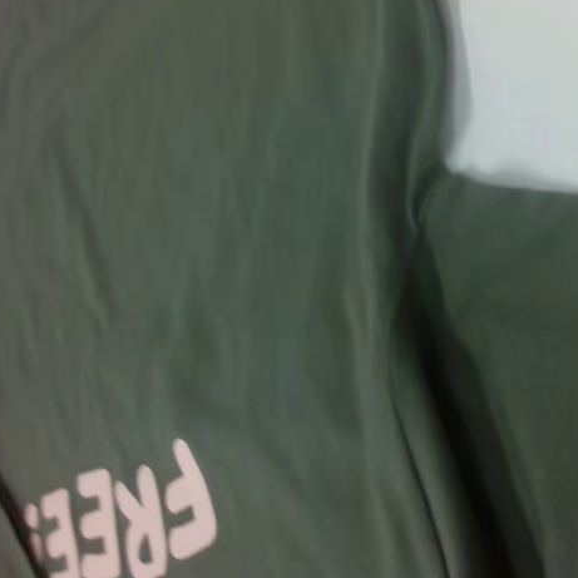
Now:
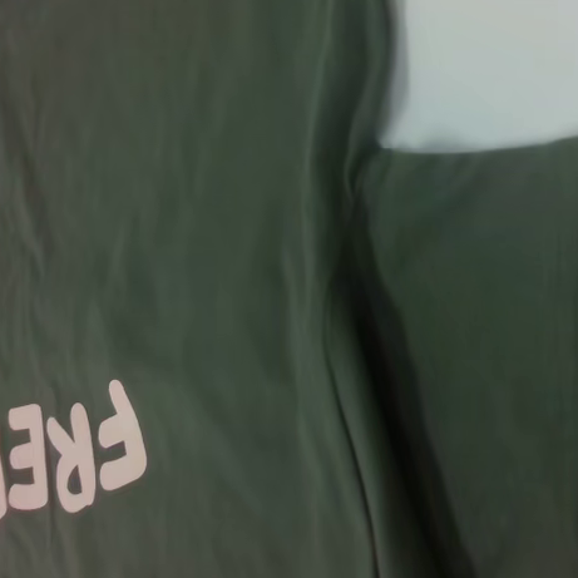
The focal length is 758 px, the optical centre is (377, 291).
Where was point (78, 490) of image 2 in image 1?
[149, 560]
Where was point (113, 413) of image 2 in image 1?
[179, 474]
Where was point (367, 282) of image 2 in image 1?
[439, 317]
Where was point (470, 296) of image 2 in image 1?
[557, 325]
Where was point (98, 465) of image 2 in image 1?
[167, 532]
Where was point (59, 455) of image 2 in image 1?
[129, 522]
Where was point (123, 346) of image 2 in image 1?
[187, 403]
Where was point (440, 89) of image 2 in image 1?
[504, 101]
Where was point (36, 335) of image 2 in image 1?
[102, 397]
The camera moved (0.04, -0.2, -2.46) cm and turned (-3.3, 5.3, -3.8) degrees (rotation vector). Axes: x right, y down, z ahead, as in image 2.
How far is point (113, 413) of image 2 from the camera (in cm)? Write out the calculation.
Match in image 1: (179, 474)
Lens distortion: small
Corrected for the turn = (179, 474) rotated by (3.3, -5.3, 3.8) degrees = (94, 417)
Shift in x = 94 - 113 = -19 px
Pixels from centre = 94 - 377 = -283 px
Depth = (focal length * move right - pixels from centre * move ahead) / shift = (758 * 0.04 - (-283) * (-2.46)) / (-19) = (30.32 - 696.18) / (-19) = -665.86 / (-19) = 35.0 cm
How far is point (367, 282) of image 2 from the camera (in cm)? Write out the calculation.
Match in image 1: (439, 317)
Lens distortion: small
Corrected for the turn = (439, 317) rotated by (3.3, -5.3, 3.8) degrees = (368, 275)
Shift in y = 275 - 282 = -7 px, too small to triangulate
Depth by eye ≈ 27.1 cm
